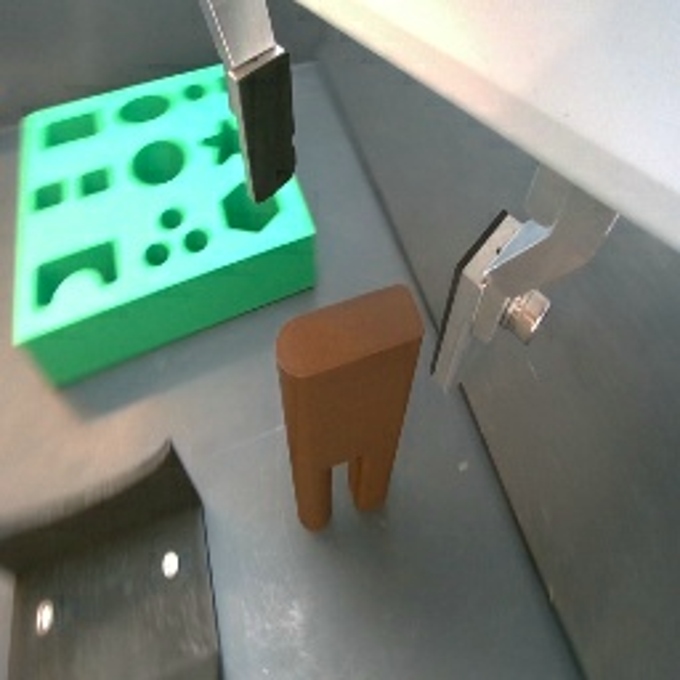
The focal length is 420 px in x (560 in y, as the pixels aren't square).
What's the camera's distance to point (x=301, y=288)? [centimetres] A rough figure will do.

From the lens, point (x=301, y=288) is about 38 cm away.

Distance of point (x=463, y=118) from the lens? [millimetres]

Point (x=463, y=118) has a depth from the camera of 368 mm.

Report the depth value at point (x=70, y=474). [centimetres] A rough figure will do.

The range from the camera to point (x=70, y=474) is 30 cm.

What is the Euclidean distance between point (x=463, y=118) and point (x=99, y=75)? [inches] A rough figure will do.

Point (x=99, y=75) lies at a distance from point (x=463, y=118) of about 17 in.

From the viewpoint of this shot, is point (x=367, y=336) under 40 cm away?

Yes

